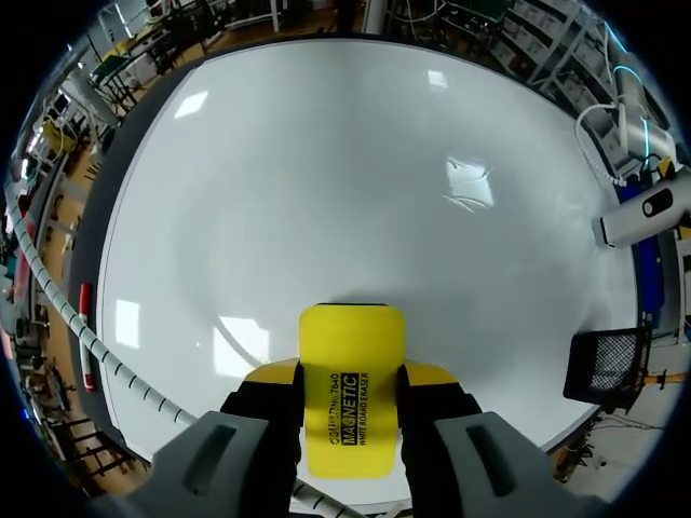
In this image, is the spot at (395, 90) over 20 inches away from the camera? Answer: No.
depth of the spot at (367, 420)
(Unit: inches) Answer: 3.3 inches.
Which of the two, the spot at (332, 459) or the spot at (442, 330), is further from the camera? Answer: The spot at (442, 330).
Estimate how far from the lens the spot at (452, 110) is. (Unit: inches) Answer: 7.6 inches.
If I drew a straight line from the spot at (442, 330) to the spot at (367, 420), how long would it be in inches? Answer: 3.3 inches.
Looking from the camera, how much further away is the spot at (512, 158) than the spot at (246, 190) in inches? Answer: 1.0 inches.
